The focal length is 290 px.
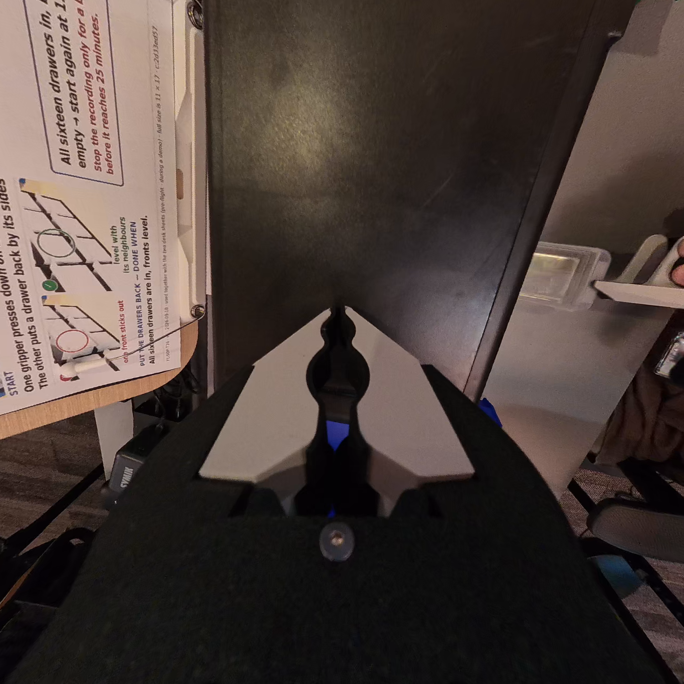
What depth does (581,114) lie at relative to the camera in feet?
0.386

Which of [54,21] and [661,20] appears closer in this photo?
[54,21]

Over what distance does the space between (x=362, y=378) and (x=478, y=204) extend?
98 millimetres

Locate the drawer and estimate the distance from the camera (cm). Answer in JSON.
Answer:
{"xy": [555, 274], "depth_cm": 27.8}

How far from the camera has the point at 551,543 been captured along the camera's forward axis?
5.3 centimetres

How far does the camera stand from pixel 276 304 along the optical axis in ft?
0.501

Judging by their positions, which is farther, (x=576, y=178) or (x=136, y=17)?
(x=576, y=178)

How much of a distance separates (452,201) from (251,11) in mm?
109

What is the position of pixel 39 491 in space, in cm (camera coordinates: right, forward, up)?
(-153.2, 145.2, -75.6)

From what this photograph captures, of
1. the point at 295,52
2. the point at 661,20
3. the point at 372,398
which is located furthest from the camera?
the point at 661,20

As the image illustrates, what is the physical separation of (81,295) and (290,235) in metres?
0.157

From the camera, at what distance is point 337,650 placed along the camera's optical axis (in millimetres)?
39

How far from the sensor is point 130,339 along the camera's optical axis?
22.2 cm

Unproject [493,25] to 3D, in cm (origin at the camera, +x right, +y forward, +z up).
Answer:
(5.7, 10.8, 11.9)

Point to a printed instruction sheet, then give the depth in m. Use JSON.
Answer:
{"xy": [85, 222], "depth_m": 0.179}

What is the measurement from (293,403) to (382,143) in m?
0.116

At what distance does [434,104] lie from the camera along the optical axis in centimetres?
11.8

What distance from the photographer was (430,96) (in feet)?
0.384

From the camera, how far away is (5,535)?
1591mm
